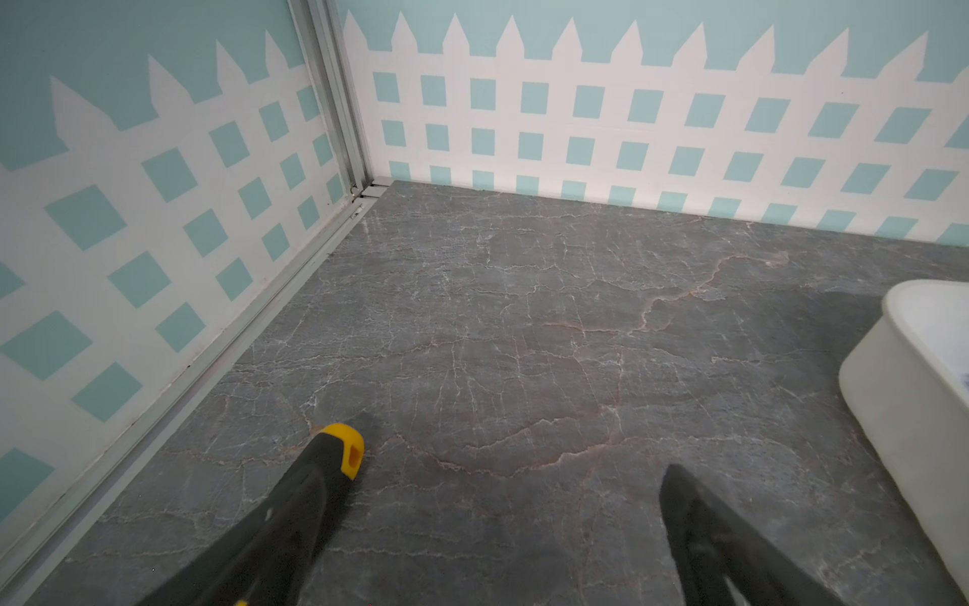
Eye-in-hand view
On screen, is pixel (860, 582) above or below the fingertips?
Below.

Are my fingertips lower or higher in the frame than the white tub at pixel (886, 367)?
Lower.

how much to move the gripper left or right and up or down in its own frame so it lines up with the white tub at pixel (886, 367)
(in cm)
22 cm to the right, 3 cm down.

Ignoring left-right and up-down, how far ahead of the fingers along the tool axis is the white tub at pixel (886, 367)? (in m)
0.09 m.

